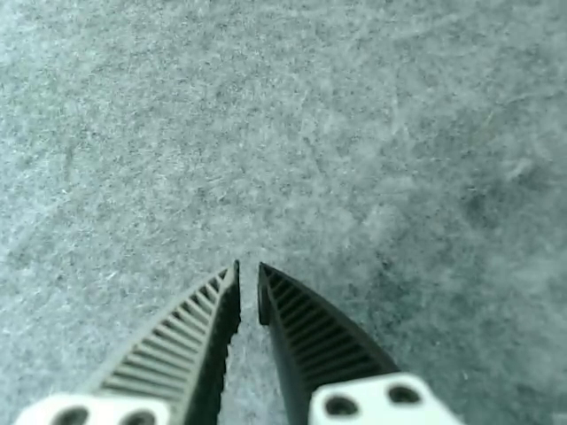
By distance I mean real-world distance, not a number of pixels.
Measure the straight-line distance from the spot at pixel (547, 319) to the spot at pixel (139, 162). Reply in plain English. The actual distance between the spot at pixel (547, 319) and the spot at pixel (139, 162) is close to 17.9 cm.
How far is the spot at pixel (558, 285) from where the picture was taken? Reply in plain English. In camera coordinates, the spot at pixel (558, 285) has a depth of 15.0 cm.
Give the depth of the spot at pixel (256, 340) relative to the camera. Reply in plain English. In camera coordinates, the spot at pixel (256, 340) has a depth of 16.0 cm.
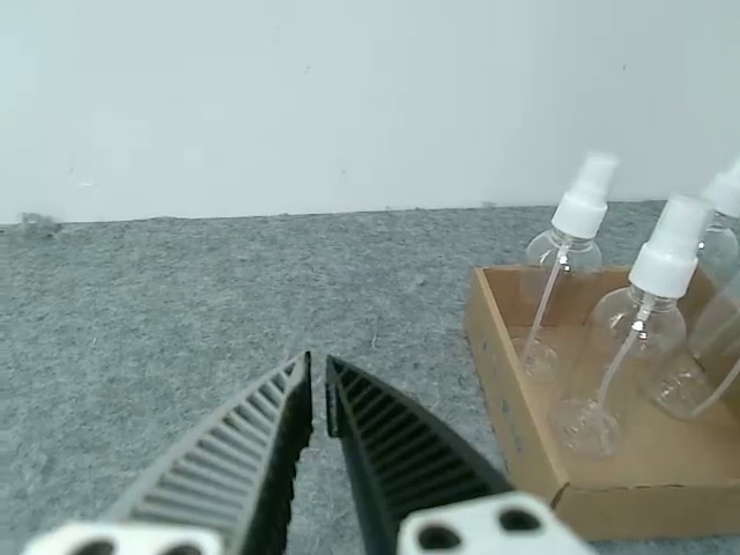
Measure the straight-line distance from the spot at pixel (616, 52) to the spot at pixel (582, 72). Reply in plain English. The actual distance between the spot at pixel (616, 52) and the spot at pixel (582, 72) is close to 3.5 cm.
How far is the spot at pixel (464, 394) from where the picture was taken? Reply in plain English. In camera coordinates, the spot at pixel (464, 394) has a depth of 39.2 cm.
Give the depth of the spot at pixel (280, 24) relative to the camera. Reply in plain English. In camera coordinates, the spot at pixel (280, 24) has a depth of 45.7 cm.
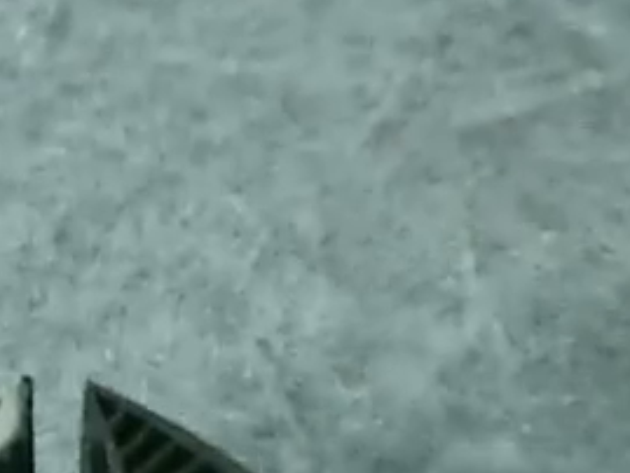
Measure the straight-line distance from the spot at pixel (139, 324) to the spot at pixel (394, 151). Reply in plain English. The actual distance between the spot at pixel (139, 324) and the spot at pixel (394, 151) is close to 6.1 cm.
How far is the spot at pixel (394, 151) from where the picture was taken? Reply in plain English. In camera coordinates, the spot at pixel (394, 151) has a depth of 21.5 cm.
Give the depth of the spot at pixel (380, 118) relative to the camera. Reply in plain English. In camera coordinates, the spot at pixel (380, 118) has a depth of 21.8 cm.
